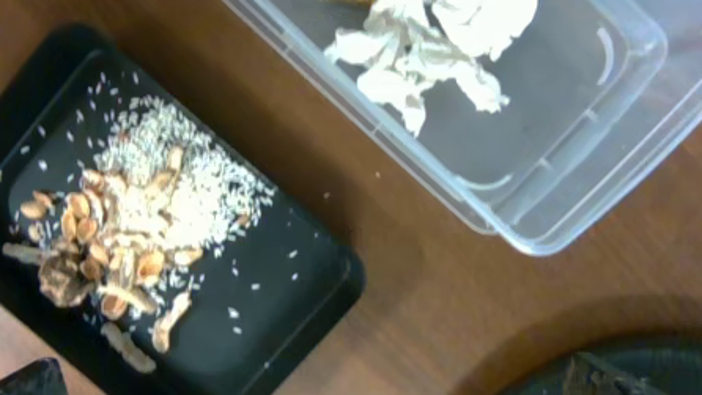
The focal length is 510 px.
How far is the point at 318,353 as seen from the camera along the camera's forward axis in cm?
37.9

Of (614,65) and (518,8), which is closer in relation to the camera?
(518,8)

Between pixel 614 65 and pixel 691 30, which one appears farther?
pixel 614 65

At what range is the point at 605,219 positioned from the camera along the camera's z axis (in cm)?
38.3

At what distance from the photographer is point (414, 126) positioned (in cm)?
35.7

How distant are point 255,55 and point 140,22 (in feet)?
0.283

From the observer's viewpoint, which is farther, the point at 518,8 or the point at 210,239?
the point at 210,239

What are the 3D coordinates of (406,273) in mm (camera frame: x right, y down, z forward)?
(40, 56, 378)

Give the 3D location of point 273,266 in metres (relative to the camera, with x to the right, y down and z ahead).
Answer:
(-0.057, 0.051, 0.372)

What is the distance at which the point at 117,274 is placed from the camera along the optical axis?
361mm

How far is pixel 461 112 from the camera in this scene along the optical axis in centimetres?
36.7

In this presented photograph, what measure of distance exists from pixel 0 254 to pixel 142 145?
13.5 centimetres

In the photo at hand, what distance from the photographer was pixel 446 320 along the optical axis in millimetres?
381

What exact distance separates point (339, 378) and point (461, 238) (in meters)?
0.138

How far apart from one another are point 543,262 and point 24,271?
1.258 ft

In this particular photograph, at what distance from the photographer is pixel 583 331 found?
38.6 cm

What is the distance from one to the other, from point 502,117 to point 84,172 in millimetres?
304

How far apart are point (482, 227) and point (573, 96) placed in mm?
112

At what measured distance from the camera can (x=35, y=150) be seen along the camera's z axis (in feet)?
1.180

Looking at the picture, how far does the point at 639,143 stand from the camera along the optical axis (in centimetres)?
29.7

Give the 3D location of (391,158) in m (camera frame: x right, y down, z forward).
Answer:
(0.028, -0.028, 0.373)
